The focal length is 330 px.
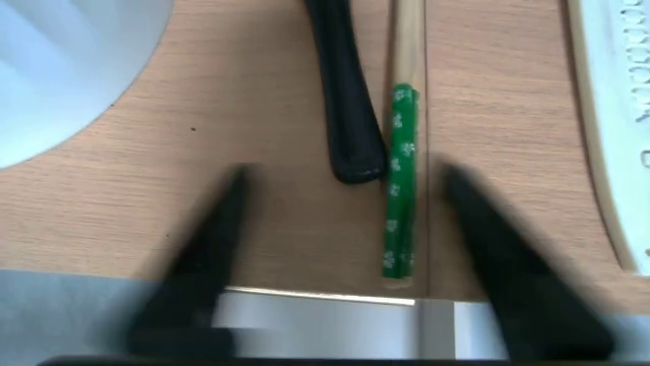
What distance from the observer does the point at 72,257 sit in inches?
5.00

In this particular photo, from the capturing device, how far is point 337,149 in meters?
0.130

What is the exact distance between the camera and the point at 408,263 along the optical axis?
0.410 feet

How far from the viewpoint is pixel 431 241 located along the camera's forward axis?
0.130 meters

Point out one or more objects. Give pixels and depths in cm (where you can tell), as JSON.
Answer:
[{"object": "black handle", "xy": [340, 102], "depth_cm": 13.1}, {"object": "holder", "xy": [71, 71]}, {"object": "green-tipped chopstick", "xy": [403, 183], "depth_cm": 12.8}]

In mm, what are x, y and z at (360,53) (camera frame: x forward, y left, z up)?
(145, -16, 57)

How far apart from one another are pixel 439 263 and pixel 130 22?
161 millimetres

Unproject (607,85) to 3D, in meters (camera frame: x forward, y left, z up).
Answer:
(0.134, -0.116, 0.039)

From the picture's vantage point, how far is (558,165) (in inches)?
5.38

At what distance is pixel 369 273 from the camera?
128mm

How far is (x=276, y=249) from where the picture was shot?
0.129m

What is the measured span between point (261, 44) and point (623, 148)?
154mm

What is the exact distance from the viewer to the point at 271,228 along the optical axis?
0.130m

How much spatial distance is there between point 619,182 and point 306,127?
0.407 feet

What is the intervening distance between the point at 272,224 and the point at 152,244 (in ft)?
0.154
